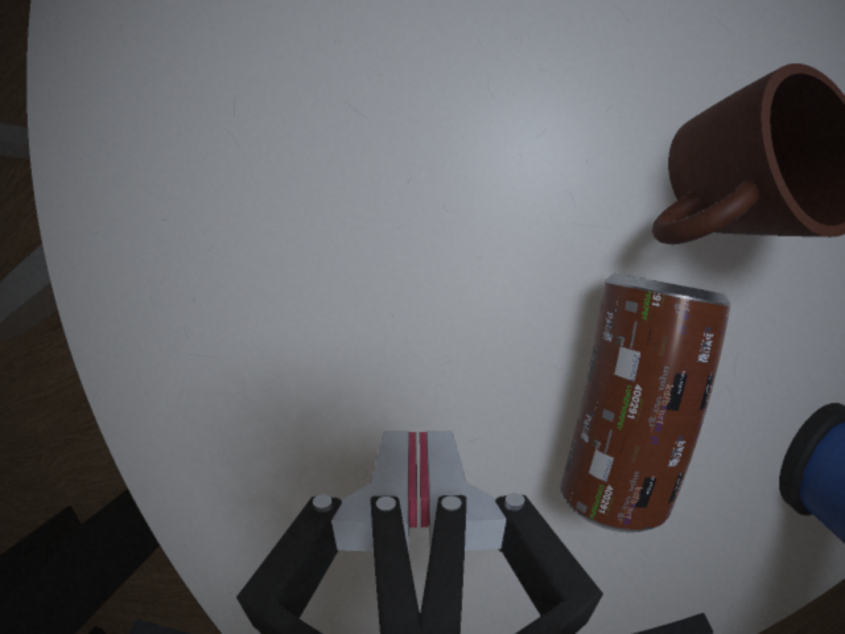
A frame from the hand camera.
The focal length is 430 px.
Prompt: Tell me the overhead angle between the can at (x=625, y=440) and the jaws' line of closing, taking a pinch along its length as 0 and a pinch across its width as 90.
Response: 83 degrees

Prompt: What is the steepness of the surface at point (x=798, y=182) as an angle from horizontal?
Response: 89 degrees

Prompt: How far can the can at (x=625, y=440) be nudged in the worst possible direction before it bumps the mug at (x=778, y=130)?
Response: 1.7 cm

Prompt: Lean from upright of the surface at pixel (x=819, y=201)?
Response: 1 degree

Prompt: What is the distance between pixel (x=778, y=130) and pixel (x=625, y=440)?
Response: 18.9 cm

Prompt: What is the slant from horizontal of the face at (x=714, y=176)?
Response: 89 degrees

